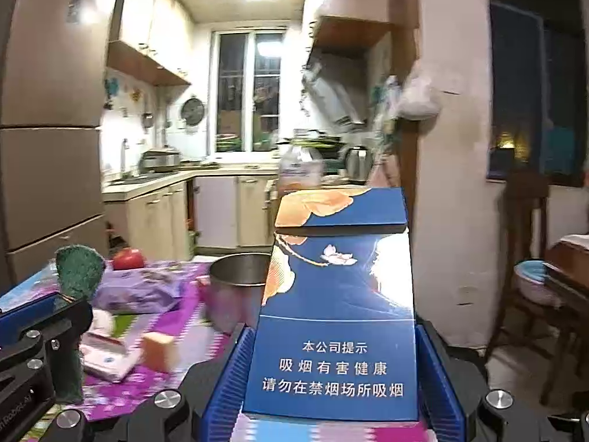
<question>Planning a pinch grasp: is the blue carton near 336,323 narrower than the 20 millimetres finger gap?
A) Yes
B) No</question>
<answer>B</answer>
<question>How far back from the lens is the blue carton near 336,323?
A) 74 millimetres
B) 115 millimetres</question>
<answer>B</answer>
